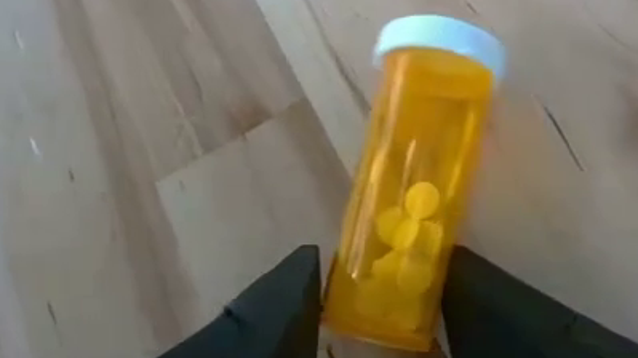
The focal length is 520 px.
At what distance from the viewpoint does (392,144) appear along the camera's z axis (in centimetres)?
9.8

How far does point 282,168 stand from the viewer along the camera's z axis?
0.414 feet

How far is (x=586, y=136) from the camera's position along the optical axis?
4.40 inches

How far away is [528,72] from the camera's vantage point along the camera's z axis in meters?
0.118

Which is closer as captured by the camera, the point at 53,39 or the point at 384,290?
the point at 384,290

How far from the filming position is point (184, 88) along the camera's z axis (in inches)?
5.42

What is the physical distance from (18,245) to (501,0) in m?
0.137

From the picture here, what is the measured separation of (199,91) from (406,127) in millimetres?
63

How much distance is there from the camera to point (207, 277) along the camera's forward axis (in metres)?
0.124

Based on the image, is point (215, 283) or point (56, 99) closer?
point (215, 283)

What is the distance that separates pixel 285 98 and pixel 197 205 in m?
0.034

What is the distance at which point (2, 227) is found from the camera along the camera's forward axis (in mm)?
140

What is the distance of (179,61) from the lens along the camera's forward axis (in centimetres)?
14.0

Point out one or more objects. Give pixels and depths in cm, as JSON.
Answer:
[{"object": "orange bottle", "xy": [406, 194], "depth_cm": 9.6}]

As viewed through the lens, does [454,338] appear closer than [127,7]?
Yes

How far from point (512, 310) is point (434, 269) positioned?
22mm

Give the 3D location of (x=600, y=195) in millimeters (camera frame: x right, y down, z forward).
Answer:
(60, 4, 108)

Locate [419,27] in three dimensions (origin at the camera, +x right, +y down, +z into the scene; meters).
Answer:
(0.020, -0.029, 0.100)
